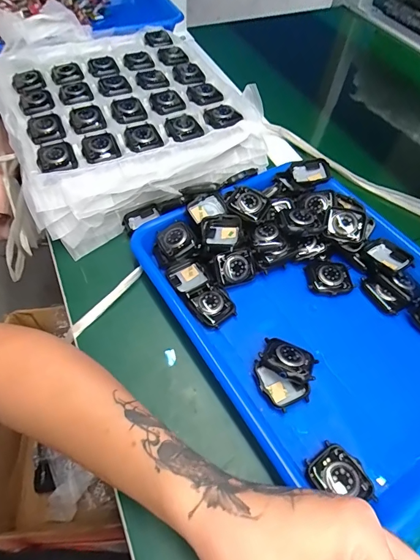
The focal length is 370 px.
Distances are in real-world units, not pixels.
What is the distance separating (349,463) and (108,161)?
35.4 cm

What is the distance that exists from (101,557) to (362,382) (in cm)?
37.2

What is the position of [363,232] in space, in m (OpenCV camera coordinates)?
(0.155, -0.048, 0.375)

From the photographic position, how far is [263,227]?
1.254ft

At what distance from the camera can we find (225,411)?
304mm

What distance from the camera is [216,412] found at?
30.5 centimetres

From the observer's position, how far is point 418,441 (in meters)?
0.30

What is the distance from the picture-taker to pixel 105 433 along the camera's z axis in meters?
0.23

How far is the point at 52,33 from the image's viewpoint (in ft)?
1.71

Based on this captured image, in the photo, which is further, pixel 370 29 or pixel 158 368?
pixel 370 29

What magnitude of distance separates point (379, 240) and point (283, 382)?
186 millimetres

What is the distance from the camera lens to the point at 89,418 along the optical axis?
23.8cm

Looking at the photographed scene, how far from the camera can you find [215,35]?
81.4cm

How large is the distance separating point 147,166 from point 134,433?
275 millimetres

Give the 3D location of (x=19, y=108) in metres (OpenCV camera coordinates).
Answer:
(-0.227, -0.205, 0.433)

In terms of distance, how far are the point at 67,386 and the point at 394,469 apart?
0.840 feet

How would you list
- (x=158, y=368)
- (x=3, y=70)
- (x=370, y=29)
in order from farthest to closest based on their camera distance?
(x=370, y=29) → (x=3, y=70) → (x=158, y=368)

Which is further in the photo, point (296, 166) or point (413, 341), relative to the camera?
point (296, 166)

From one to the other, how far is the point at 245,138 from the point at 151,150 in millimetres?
109

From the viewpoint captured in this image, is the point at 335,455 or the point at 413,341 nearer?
the point at 335,455

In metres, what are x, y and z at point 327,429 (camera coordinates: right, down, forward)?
(0.097, 0.124, 0.305)

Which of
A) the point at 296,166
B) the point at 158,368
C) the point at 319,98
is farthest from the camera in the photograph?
the point at 319,98

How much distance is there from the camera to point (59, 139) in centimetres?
40.1
